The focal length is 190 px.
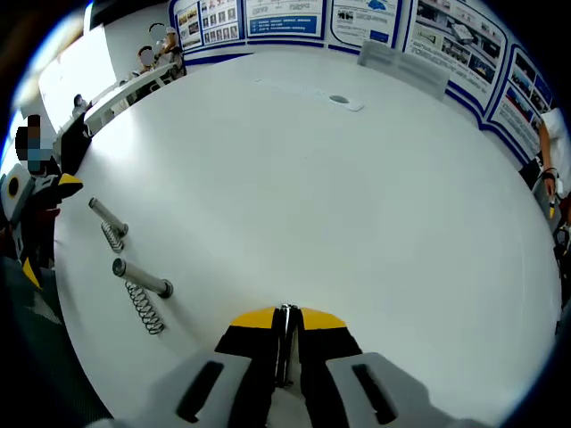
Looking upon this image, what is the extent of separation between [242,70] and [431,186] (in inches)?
23.86

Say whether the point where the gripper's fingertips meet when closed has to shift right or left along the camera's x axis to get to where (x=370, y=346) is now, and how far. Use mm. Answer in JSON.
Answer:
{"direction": "right", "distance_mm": 57}

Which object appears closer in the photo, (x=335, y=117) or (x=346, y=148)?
(x=346, y=148)

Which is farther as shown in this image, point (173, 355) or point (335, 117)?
point (335, 117)

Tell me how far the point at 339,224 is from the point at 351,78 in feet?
1.694

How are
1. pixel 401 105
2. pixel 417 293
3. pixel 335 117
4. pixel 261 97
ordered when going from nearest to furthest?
1. pixel 417 293
2. pixel 335 117
3. pixel 261 97
4. pixel 401 105

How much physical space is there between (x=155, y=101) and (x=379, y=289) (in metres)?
0.669

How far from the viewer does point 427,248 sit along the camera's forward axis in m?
0.147

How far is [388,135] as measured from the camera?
0.245 meters

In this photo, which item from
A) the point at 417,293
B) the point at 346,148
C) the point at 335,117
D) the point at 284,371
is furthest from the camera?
the point at 335,117

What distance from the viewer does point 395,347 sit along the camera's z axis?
0.341 feet

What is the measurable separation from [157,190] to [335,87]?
0.416 meters

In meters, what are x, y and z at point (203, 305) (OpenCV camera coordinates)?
(-0.064, 0.065, 0.122)

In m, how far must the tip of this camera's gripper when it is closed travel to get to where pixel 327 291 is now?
0.027

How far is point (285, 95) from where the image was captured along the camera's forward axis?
0.308 m

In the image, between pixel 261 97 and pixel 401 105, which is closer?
pixel 261 97

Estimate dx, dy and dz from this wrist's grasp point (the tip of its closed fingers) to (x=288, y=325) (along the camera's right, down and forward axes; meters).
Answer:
(-0.004, 0.006, -0.017)

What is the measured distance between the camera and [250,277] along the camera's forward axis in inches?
5.34

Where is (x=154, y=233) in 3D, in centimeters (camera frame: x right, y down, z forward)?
(-13.3, 1.3, 15.3)

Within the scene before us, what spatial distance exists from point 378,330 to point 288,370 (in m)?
0.072

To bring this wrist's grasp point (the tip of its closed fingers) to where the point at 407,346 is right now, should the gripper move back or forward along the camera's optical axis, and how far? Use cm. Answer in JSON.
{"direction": "back", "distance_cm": 2.3}

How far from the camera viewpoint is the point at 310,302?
0.415ft

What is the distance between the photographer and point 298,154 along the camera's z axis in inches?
8.22

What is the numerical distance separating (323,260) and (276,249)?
0.038 m

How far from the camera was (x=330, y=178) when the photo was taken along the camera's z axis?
0.189 meters

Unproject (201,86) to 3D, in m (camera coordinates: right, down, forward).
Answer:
(-0.245, -0.376, 0.387)

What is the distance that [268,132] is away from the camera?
0.766ft
